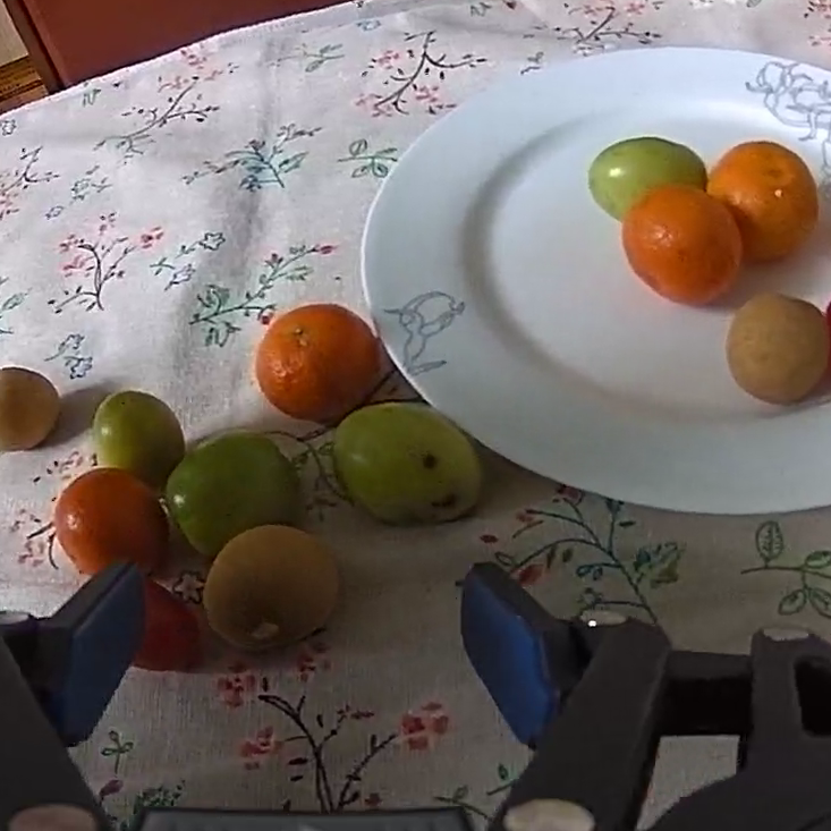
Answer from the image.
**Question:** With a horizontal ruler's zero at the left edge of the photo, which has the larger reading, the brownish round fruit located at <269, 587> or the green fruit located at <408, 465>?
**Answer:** the green fruit

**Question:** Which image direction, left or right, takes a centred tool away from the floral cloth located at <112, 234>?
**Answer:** right

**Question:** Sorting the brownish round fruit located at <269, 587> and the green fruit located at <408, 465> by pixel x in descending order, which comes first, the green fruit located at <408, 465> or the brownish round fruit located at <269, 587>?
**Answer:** the green fruit

